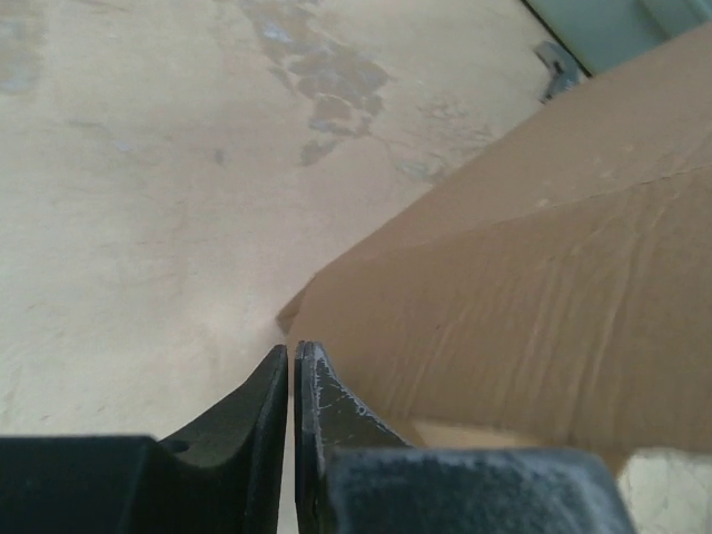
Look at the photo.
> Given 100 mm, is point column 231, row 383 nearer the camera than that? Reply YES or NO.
NO.
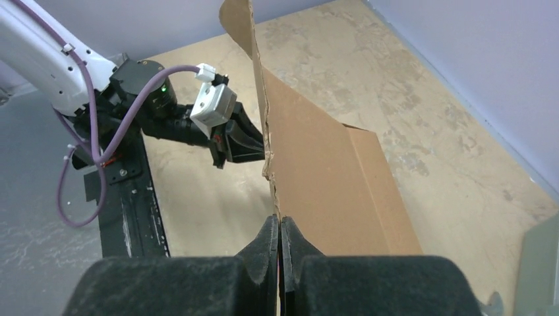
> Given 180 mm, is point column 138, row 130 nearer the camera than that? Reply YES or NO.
NO.
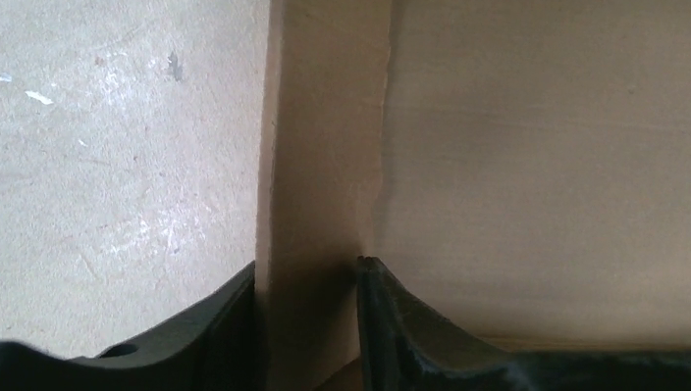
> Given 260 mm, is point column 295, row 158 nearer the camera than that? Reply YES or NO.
YES.
